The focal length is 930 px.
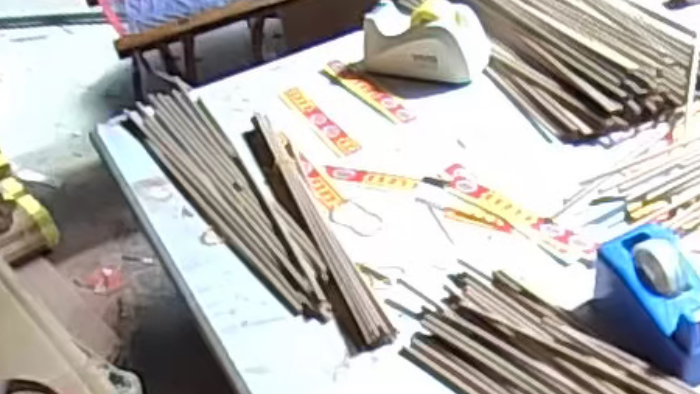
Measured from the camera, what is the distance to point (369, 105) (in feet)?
2.841

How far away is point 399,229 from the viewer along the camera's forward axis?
2.335 ft

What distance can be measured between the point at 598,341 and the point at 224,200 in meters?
0.343

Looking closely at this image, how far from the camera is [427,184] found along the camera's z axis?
75.4cm

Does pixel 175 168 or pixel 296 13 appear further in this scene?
pixel 296 13

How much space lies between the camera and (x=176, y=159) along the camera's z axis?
2.722ft

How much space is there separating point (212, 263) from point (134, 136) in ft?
0.692

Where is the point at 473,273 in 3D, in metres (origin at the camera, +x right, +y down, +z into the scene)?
(0.087, 0.054, 0.644)

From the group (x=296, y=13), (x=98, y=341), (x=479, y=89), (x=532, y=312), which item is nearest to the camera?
(x=532, y=312)

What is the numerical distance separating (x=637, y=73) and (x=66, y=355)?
1.673ft

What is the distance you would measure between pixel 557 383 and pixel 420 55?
40.6cm

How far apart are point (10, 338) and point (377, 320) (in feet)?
0.953

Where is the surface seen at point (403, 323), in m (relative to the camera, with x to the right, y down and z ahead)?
(0.037, 0.086, 0.623)

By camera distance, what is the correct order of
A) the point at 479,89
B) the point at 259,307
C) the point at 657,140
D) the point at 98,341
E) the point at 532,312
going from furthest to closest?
the point at 98,341 > the point at 479,89 > the point at 657,140 > the point at 259,307 > the point at 532,312

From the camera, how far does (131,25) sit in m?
1.434

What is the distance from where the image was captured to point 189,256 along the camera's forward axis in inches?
28.48

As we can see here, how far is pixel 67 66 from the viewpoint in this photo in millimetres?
2049

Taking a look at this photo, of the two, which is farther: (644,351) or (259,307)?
(259,307)

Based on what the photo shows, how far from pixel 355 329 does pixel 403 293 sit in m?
0.044

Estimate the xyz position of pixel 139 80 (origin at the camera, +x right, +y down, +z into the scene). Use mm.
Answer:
(-296, -164, 1367)

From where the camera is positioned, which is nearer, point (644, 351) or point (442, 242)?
point (644, 351)

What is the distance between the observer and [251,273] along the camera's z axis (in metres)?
0.696

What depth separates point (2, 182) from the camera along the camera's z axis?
4.739ft
